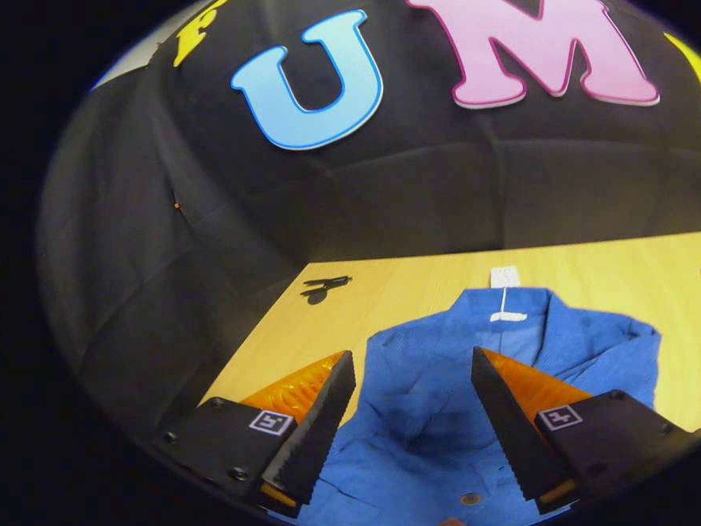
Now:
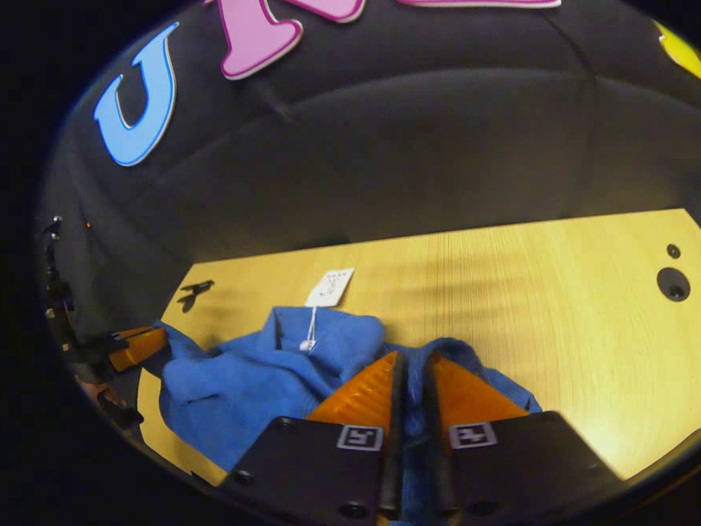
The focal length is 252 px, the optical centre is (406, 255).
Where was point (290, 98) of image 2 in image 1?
[502, 136]
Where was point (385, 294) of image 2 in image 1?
[548, 282]
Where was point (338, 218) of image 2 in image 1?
[504, 229]
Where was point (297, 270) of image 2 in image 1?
[459, 268]
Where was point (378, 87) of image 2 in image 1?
[561, 145]
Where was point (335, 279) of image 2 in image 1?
[506, 273]
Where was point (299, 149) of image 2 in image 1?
[497, 173]
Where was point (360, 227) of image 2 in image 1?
[517, 237]
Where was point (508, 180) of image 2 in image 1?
[614, 212]
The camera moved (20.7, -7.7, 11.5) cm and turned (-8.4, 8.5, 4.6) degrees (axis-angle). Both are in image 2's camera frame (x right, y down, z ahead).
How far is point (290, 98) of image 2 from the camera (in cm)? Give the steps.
Same point in image 1: (502, 136)
Lens distortion: too large to triangulate
Depth by eye ≈ 19.8 cm
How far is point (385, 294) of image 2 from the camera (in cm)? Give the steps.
Same point in image 1: (548, 282)
Lens distortion: too large to triangulate
Depth by eye ≈ 29.6 cm
